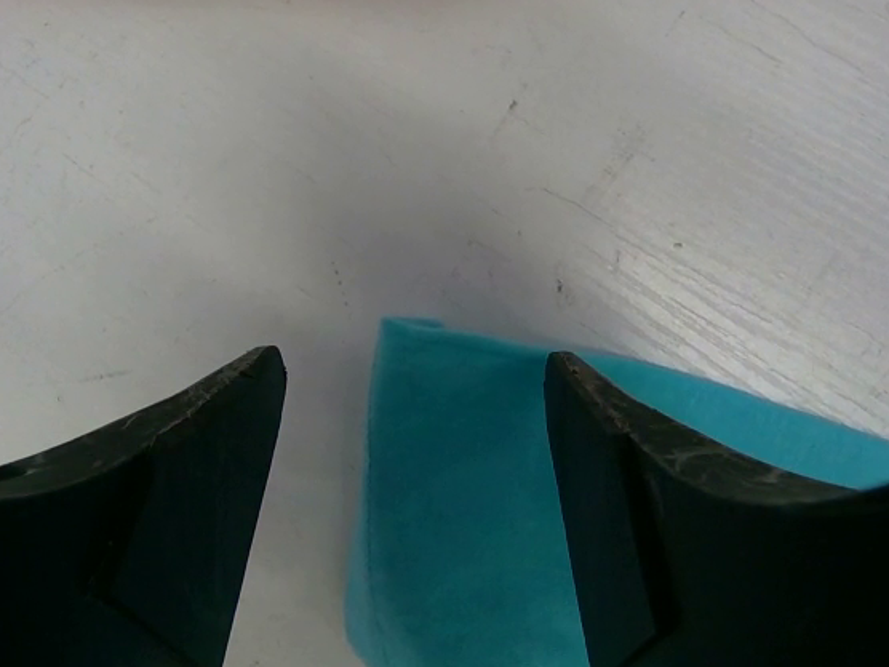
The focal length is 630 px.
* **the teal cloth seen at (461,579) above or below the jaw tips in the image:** below
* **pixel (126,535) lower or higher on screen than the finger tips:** lower
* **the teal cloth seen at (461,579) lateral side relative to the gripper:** right
